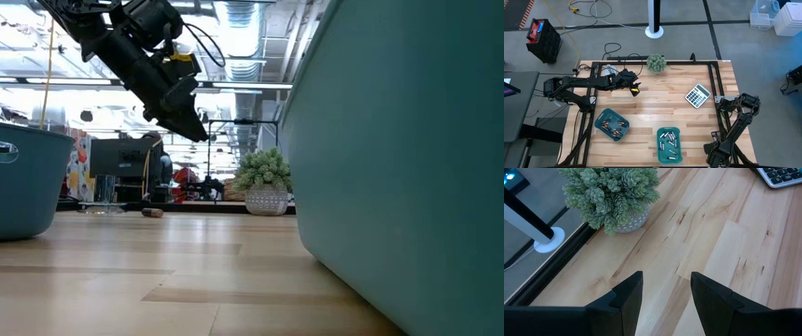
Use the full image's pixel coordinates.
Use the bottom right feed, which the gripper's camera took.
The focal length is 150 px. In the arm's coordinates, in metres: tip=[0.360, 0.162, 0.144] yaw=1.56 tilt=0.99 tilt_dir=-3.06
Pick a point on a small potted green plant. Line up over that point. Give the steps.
Small potted green plant: pixel (612, 193)
Spot straight below the gripper: (675, 322)
Offset right in the picture ≈ -0.077 m
Offset up in the picture ≈ 0.157 m
Picture right, in the arm's axes = (cos(yaw), sin(yaw)) = (cos(1.56), sin(1.56)) = (0.011, 1.000)
Picture up, in the arm's axes = (-sin(yaw), cos(yaw)) = (-1.000, 0.011)
Move = offset right × picture right + offset up × picture up = -0.077 × (0.011, 1.000) + 0.157 × (-1.000, 0.011) = (-0.158, -0.075) m
Goal = tip + move = (0.360, 0.162) + (-0.158, -0.075) = (0.202, 0.087) m
Distance to move = √((-0.158)² + (-0.075)²) = 0.175 m
Lined up to begin with (within 0.02 m)? 0.175 ≥ 0.02, so no
